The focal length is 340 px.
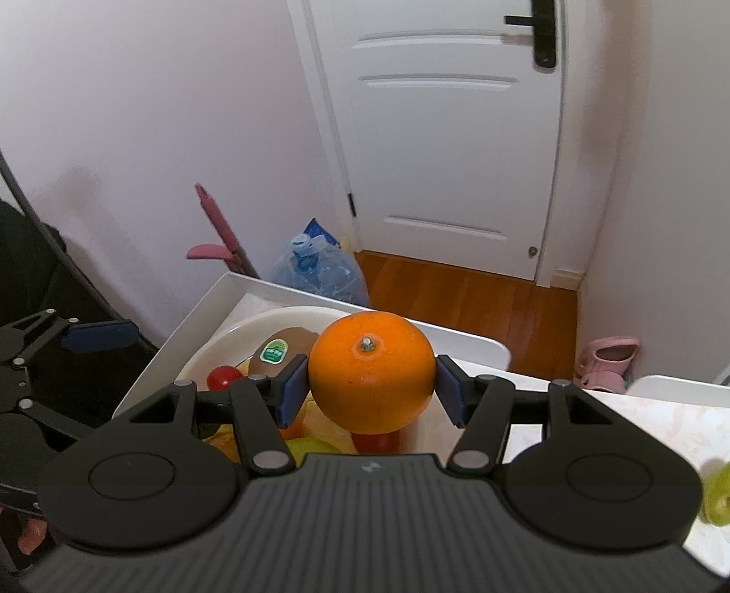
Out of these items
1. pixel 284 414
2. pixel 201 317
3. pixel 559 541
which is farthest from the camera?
pixel 201 317

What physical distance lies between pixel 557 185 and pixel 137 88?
1144 millimetres

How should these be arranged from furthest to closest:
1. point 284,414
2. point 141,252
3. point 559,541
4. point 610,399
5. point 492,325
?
point 492,325, point 141,252, point 610,399, point 284,414, point 559,541

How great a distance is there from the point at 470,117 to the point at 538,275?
636 millimetres

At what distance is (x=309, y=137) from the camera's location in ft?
3.499

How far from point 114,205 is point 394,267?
1.078 metres

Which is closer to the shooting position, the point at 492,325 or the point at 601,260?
the point at 601,260

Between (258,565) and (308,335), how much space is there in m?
0.217

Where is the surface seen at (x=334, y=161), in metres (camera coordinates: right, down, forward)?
(-0.131, -0.461, 1.178)

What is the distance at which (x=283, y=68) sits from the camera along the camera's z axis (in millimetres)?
860

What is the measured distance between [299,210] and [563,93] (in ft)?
2.977

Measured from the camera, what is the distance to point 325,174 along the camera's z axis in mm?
1198

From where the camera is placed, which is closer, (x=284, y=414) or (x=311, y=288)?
(x=284, y=414)

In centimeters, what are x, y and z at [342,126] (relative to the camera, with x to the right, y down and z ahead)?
(-9.4, -55.1, 106.6)

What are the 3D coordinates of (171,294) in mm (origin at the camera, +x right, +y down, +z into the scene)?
(-482, 19, 722)

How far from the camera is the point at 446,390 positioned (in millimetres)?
109

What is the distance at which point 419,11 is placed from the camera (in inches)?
27.19

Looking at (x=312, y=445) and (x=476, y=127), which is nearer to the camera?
(x=312, y=445)

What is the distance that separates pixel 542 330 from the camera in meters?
1.072

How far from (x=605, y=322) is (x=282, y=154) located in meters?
1.058

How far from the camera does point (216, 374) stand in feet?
0.757

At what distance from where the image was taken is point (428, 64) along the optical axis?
80.5 centimetres

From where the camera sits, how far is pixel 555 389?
8.2cm
